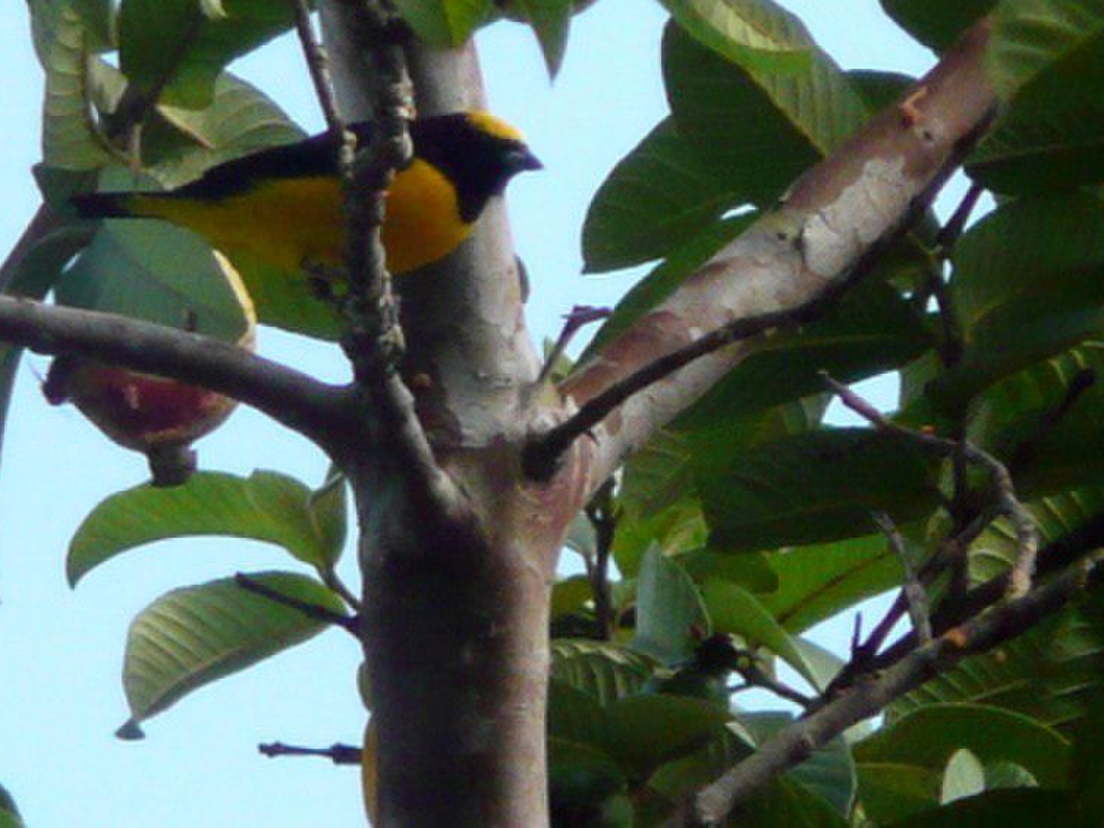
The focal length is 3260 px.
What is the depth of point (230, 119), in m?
0.72
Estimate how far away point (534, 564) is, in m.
0.58
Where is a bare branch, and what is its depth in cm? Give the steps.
Location: (780, 261)
Edges: (538, 455), (987, 32)
Size in pixels = sqrt((987 - 538)^2 + (455 - 32)^2) = 617 px
Real size ≈ 12.3 cm
Distance from the camera = focal length * real size / size in pixels = 3260 * 12.3 / 617 = 65.0 cm
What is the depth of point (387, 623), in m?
0.57
